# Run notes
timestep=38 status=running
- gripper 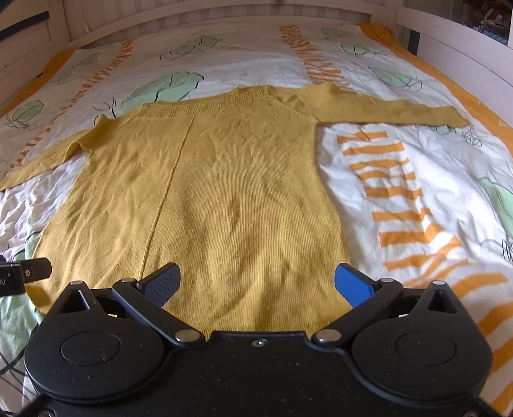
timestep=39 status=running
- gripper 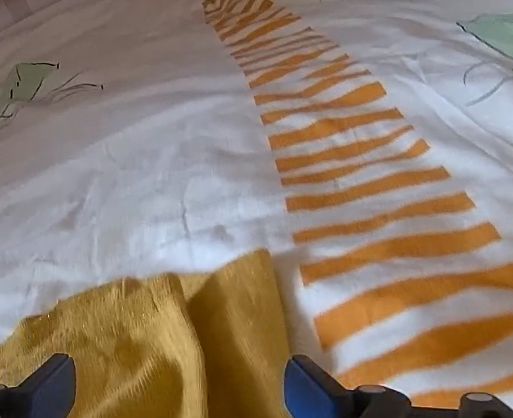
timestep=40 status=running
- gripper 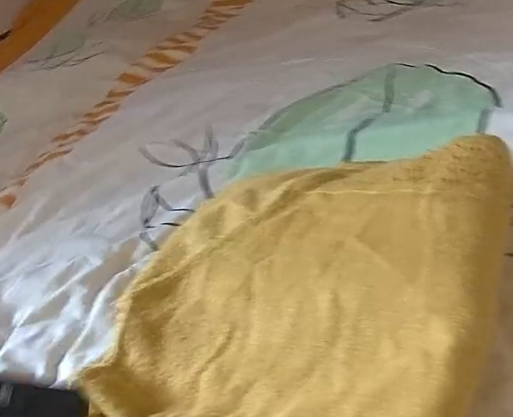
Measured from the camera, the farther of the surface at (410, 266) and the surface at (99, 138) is the surface at (99, 138).
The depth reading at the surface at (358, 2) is 33.3 in.
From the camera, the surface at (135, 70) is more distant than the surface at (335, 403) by 26.7 in.
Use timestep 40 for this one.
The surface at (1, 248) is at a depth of 20.1 in.
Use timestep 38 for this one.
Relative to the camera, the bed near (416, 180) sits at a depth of 10.4 in.
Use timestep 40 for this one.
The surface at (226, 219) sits 14.1 in from the camera.
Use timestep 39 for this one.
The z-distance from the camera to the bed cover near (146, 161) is 14.7 in.
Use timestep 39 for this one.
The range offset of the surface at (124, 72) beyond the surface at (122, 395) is 16.0 in.
